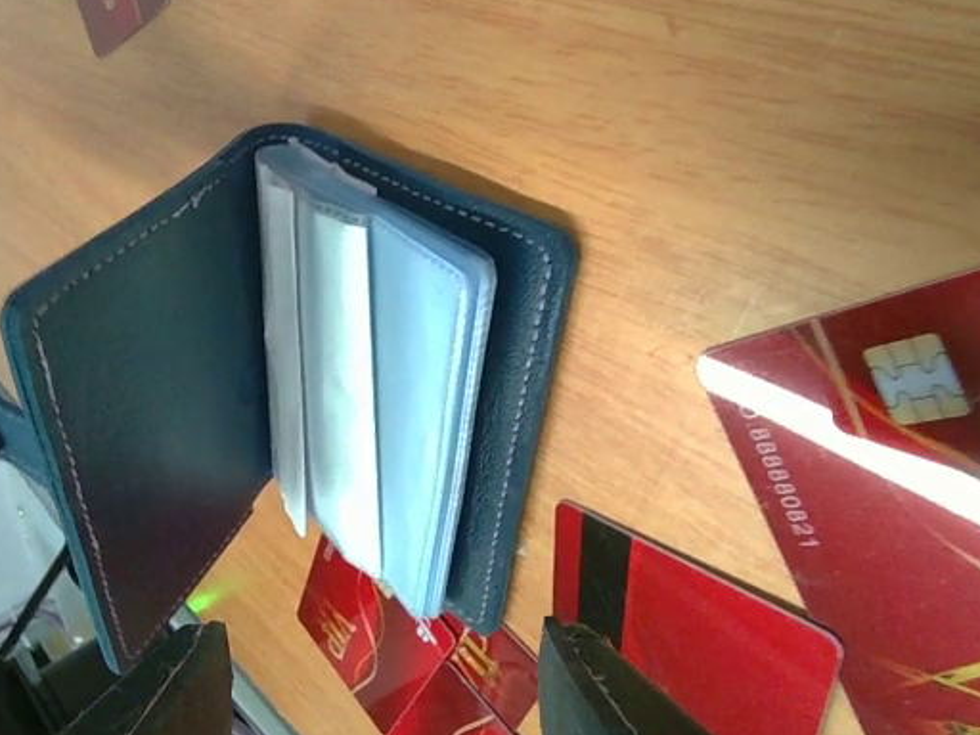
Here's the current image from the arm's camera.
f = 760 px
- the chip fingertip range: 73 mm
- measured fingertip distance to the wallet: 76 mm
